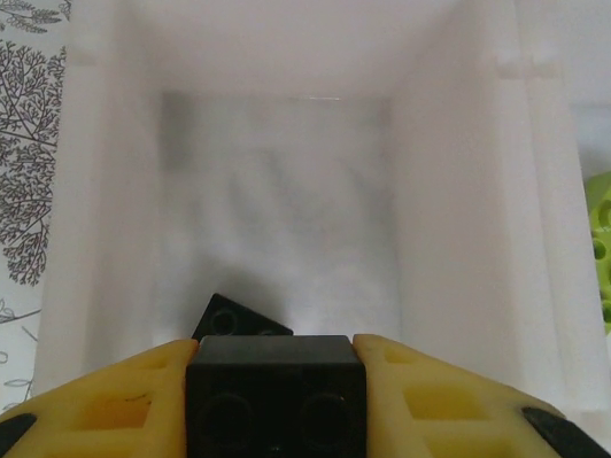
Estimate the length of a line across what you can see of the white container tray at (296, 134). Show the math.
True size ~ 12.0 cm
Edges: (59, 154), (539, 203)
Size in the image = sqrt((539 - 59)**2 + (203 - 154)**2) = 482 px
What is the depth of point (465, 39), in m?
0.129
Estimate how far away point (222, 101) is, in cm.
19.0
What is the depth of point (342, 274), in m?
0.181
